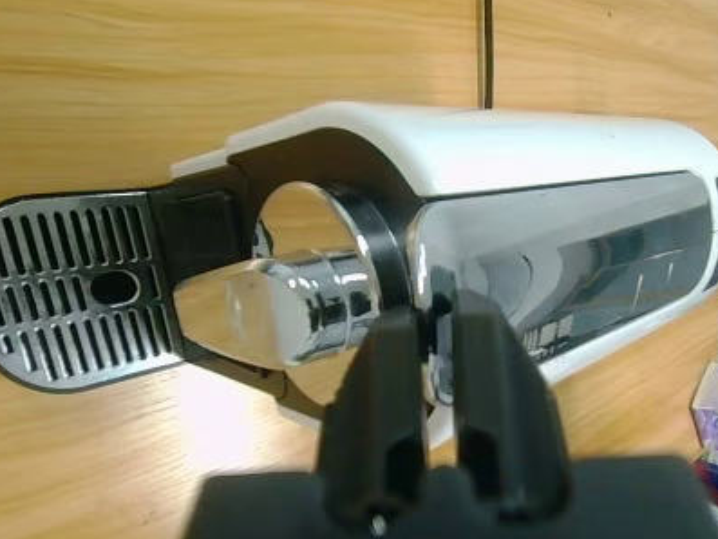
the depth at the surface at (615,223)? The depth is 0.169 metres.
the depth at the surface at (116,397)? The depth is 0.284 metres.
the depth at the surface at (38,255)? The depth is 0.241 metres.
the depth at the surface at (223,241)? The depth is 0.210 metres.
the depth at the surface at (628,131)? The depth is 0.196 metres.
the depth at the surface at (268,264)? The depth is 0.139 metres.
